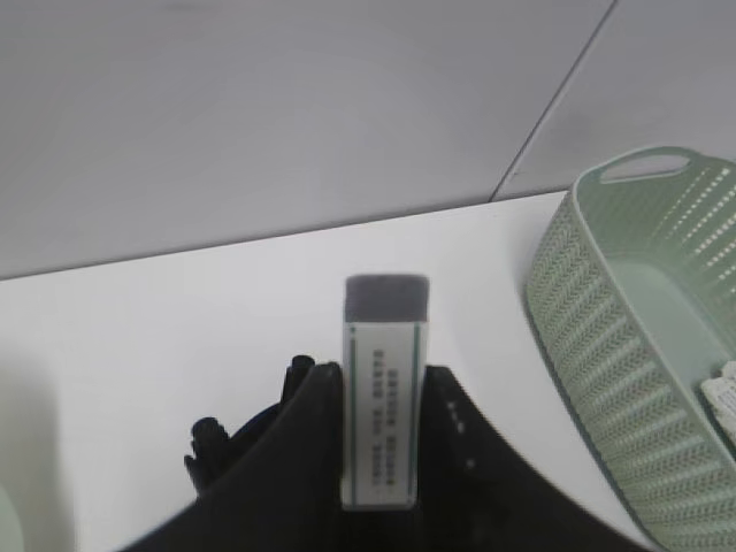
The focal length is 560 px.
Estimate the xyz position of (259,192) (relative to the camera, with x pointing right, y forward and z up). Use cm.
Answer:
(-5.9, 30.9, 3.5)

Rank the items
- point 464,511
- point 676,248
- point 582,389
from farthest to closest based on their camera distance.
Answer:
point 676,248 → point 582,389 → point 464,511

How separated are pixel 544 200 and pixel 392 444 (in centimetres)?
34.4

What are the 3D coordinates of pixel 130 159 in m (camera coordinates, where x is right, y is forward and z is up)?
(-0.107, 0.257, 0.044)

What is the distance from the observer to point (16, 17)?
0.186 metres

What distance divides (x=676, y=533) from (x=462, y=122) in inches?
9.09

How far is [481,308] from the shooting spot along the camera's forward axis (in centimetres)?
35.0

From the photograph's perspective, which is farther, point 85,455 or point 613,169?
point 613,169

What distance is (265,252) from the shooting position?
13.20 inches

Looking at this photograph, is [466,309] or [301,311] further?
[466,309]

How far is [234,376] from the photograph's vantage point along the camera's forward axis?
11.40 inches

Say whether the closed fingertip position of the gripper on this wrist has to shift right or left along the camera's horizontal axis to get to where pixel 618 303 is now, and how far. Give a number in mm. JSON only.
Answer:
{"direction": "right", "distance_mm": 112}

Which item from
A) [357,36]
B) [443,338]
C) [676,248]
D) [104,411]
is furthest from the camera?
[676,248]

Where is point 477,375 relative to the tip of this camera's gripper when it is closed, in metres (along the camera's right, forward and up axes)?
(0.060, 0.203, -0.033)

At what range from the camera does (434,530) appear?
0.098 m

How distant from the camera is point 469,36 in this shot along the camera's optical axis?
272 millimetres

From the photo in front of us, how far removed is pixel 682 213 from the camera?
1.218 feet

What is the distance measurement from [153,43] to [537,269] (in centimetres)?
23.2

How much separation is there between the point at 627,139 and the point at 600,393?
0.697ft

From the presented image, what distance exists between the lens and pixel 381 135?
309 millimetres

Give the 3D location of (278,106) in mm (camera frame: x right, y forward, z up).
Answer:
(-41, 263, 69)

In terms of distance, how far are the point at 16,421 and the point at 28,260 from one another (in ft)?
0.259

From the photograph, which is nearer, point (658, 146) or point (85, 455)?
point (85, 455)

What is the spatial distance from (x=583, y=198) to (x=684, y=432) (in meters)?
0.136

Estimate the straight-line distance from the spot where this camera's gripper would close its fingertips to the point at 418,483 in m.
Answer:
0.014

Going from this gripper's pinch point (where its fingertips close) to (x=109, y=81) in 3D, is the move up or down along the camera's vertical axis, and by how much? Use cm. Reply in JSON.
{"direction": "up", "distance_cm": 10.3}

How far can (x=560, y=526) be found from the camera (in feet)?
0.215
